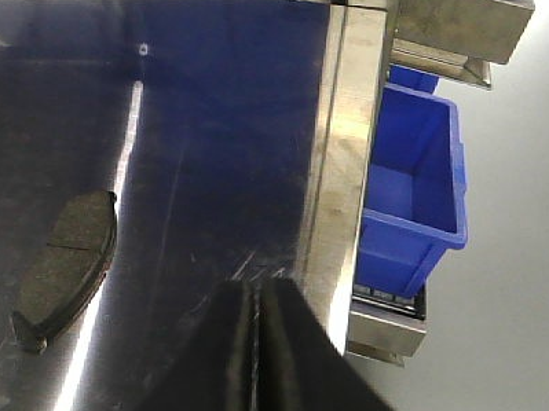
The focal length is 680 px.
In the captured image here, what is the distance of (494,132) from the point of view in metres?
1.82

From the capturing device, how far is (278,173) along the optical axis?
0.47m

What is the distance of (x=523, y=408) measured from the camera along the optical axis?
1.26 meters

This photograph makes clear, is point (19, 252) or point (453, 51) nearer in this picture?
point (19, 252)

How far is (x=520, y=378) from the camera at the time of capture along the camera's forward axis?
130.1cm

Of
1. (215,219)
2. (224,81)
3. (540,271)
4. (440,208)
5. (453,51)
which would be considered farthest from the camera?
(540,271)

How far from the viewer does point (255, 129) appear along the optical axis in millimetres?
509

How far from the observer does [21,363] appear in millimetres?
355

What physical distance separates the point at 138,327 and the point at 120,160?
143mm

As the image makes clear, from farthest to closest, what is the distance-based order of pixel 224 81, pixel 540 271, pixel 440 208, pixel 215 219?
1. pixel 540 271
2. pixel 440 208
3. pixel 224 81
4. pixel 215 219

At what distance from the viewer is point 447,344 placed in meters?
1.34

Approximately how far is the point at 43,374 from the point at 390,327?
859mm

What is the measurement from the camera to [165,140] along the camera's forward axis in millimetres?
492

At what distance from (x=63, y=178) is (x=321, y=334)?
0.39 metres

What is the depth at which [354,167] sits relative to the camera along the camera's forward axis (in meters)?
0.48

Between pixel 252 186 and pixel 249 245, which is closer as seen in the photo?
pixel 249 245

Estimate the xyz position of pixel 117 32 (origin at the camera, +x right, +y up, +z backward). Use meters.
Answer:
(-0.139, 0.154, -0.595)

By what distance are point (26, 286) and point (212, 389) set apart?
1.044 ft

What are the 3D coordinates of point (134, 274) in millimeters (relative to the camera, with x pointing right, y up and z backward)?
(-82, -40, -402)

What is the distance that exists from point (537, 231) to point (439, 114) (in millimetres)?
427

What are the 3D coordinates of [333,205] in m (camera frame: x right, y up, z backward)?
(0.039, 0.000, -0.456)

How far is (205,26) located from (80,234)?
0.921 ft
